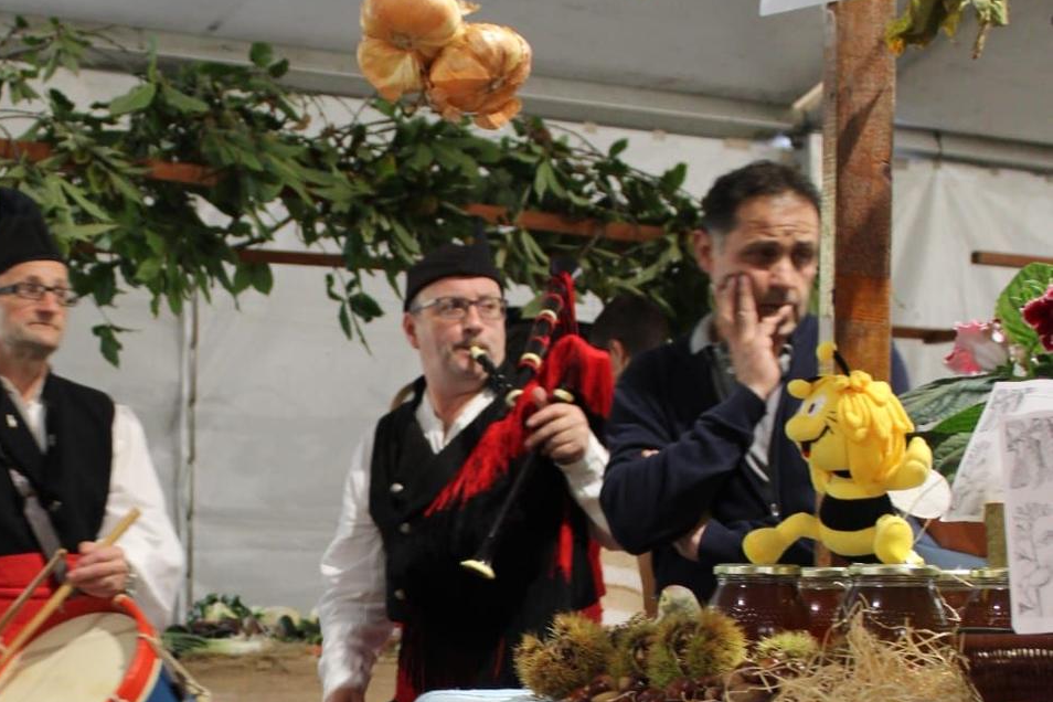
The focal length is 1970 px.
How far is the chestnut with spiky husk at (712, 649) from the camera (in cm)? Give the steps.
Opposite edges: (704, 608), (704, 690)
Physical size ≈ 7.9 cm
Size in pixels = 690 − 608 = 82 px
Depth = focal length × physical size / size in pixels = 1970 × 7.9 / 82 = 189.8 cm
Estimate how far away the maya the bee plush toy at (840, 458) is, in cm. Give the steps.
Opposite edges: (837, 355), (837, 558)
Physical size ≈ 20.1 cm
Size in pixels = 558 − 355 = 203 px
Depth = focal length × physical size / size in pixels = 1970 × 20.1 / 203 = 195.1 cm
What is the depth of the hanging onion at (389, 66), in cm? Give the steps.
Opposite edges: (359, 69), (422, 69)
Physical size ≈ 10.6 cm
Size in pixels = 422 − 359 = 63 px
Depth = focal length × physical size / size in pixels = 1970 × 10.6 / 63 = 331.5 cm
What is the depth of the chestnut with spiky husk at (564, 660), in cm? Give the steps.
Opposite edges: (516, 661), (608, 661)
Physical size ≈ 9.8 cm
Size in pixels = 608 − 516 = 92 px
Depth = focal length × physical size / size in pixels = 1970 × 9.8 / 92 = 209.8 cm
